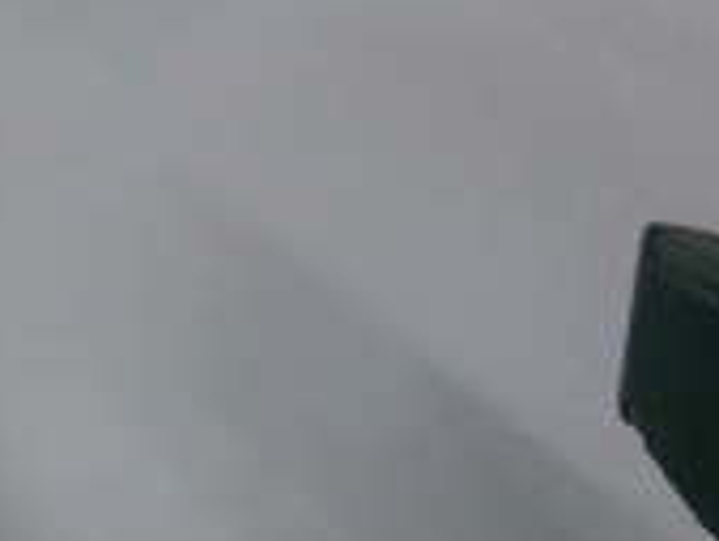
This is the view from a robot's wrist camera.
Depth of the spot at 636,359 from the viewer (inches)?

Roughly 3.9 in

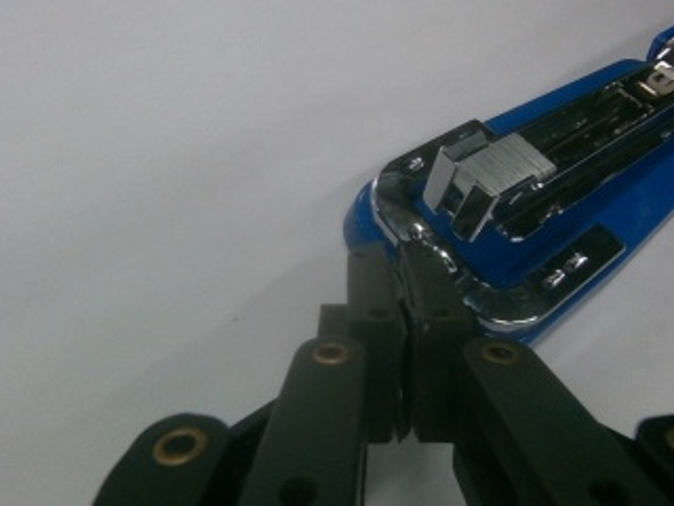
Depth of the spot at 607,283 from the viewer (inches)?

Roughly 4.8 in

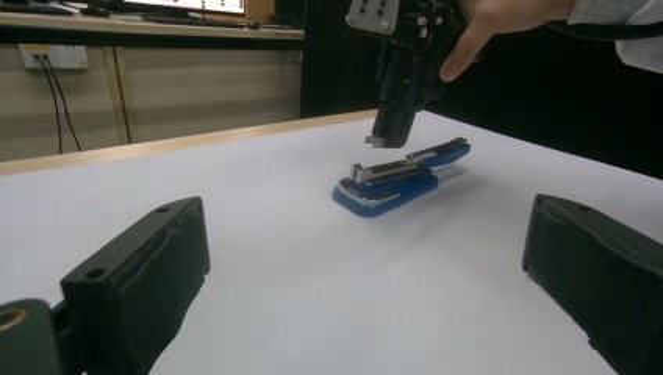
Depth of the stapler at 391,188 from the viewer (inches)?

Roughly 13.9 in

